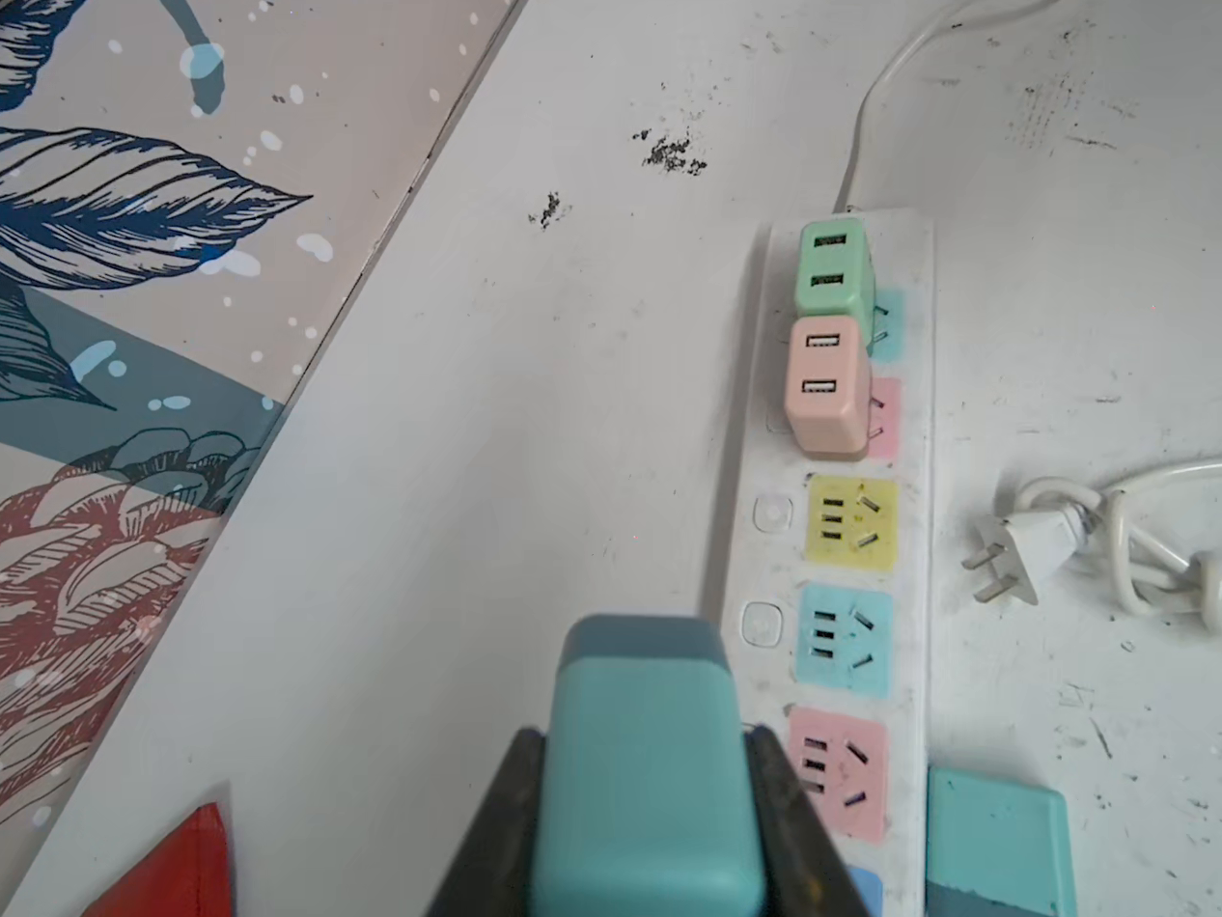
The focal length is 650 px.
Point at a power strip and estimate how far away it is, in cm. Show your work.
Position in the image: (829, 617)
Opposite edges: (726, 588), (928, 592)
Size in pixels = sqrt((928 - 726)**2 + (592 - 588)**2) = 202 px
Physical size ~ 7.7 cm
Distance = focal length * physical size / size in pixels = 650 * 7.7 / 202 = 24.8 cm
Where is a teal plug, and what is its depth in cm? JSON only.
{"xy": [649, 886], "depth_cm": 6.5}
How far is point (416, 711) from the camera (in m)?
0.34
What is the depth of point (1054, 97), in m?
0.33
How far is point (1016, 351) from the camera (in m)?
0.29
